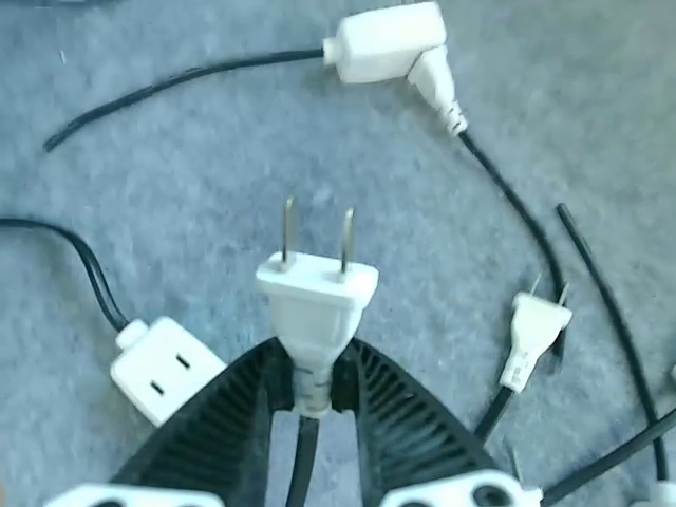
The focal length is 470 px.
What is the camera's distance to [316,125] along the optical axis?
22.6cm

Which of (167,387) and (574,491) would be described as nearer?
(167,387)

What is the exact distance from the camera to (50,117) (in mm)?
208

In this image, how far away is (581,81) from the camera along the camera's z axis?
0.849 ft

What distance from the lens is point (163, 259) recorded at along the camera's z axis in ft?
0.651

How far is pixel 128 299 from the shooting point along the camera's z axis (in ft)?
0.630

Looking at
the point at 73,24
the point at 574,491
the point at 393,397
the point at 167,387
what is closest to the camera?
the point at 393,397

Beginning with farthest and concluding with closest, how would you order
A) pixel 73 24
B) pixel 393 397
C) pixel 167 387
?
pixel 73 24, pixel 167 387, pixel 393 397

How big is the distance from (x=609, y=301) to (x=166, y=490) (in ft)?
0.683

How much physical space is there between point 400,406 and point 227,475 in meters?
0.036

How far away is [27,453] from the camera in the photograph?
0.171 meters

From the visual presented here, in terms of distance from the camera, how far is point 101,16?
225mm

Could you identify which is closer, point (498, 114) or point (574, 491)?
point (574, 491)

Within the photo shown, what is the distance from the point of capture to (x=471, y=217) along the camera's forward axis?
224 mm

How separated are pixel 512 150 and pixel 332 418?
0.508 feet

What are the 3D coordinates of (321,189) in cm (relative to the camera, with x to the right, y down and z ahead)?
(-1.3, -2.9, 21.7)

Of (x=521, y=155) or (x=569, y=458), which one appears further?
(x=521, y=155)

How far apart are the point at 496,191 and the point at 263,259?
0.116 metres

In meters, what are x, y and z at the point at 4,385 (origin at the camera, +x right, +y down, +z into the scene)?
(-0.128, 0.049, 0.176)

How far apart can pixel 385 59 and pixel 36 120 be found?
0.156m

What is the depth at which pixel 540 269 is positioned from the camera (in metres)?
0.222

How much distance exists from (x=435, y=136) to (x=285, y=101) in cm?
7.4

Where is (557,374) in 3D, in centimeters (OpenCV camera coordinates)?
(9.0, 5.2, 20.8)
